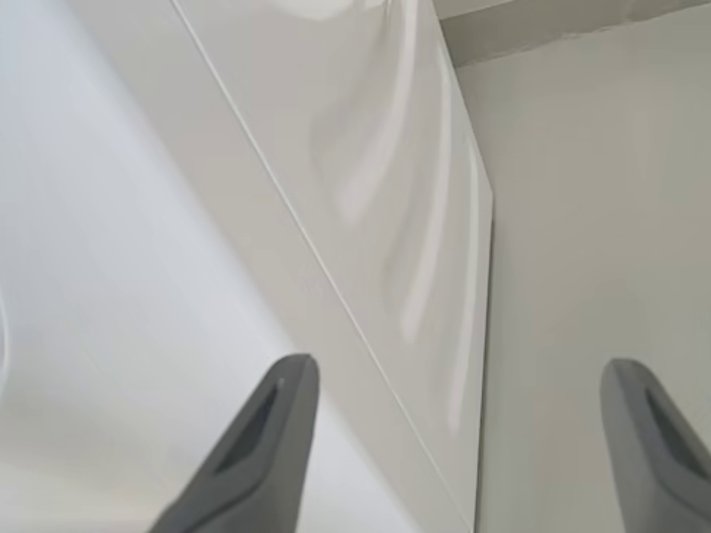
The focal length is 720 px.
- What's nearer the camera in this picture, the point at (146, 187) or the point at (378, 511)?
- It's the point at (146, 187).
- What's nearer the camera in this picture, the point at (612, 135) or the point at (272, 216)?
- It's the point at (272, 216).
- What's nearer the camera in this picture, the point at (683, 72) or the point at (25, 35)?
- It's the point at (25, 35).
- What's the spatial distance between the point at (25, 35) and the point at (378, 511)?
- I get 0.265 metres.
